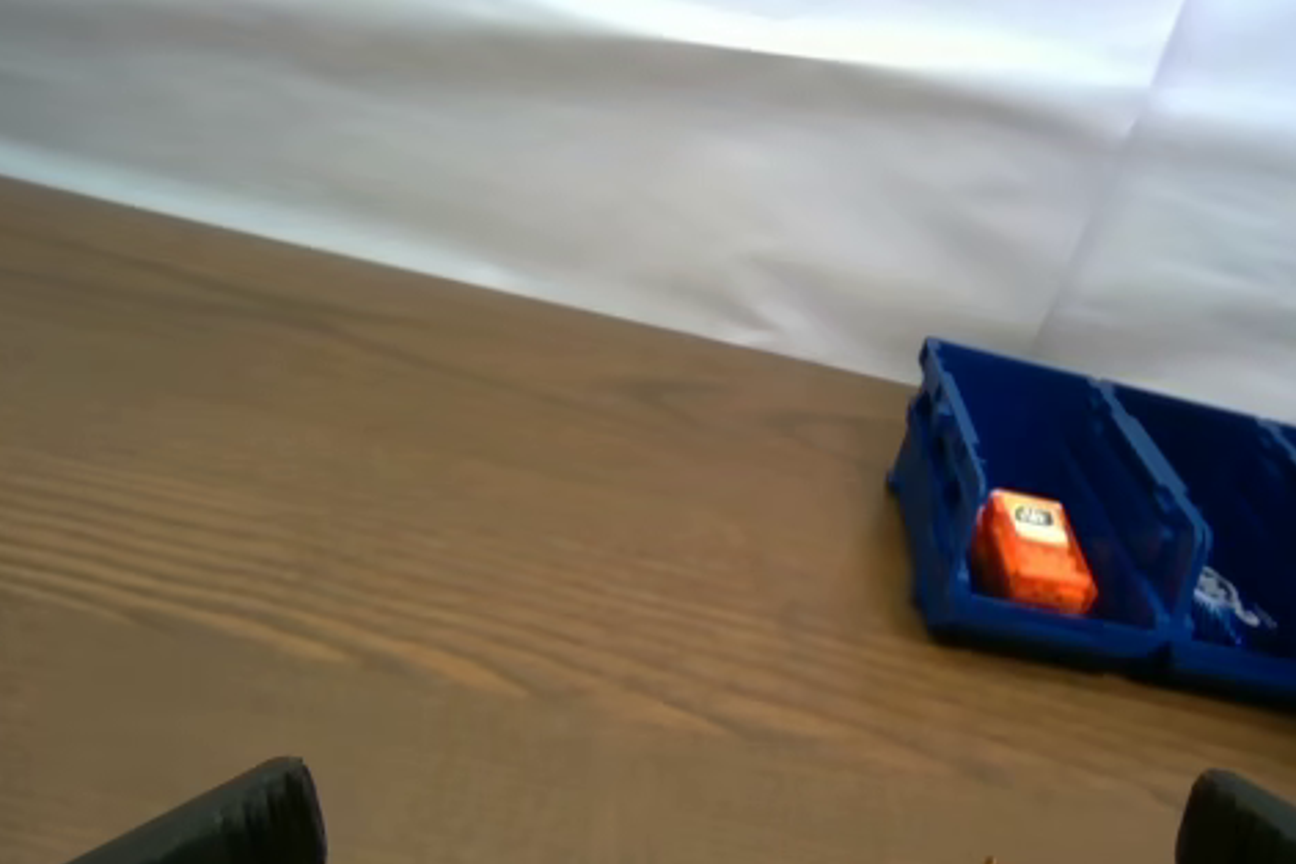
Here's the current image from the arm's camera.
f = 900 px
Q: How wide is the orange pack seen at (1030, 562) where the fingers would close on it? Tell me briefly.
A: About 4.7 cm.
Q: How far does the orange pack seen at (1030, 562) sit from the white sheet seen at (826, 177)? Tell me briefly.
A: 28.2 cm or so.
Q: Please tell me the depth of the orange pack seen at (1030, 562) as seen from the camera. Tell me briefly.
A: 38.5 cm, roughly.
